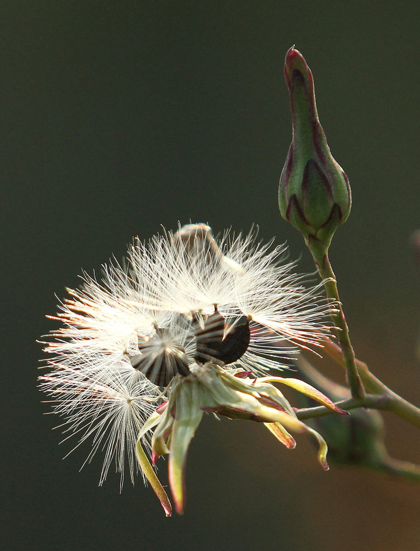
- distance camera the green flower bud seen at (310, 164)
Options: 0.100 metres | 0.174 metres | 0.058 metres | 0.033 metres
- 0.058 metres
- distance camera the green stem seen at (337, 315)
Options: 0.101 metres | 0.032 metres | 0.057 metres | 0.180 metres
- 0.057 metres
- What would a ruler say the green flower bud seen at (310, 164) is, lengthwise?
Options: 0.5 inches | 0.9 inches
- 0.5 inches
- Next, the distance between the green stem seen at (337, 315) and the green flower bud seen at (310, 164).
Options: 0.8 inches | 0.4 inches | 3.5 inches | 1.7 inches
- 0.4 inches
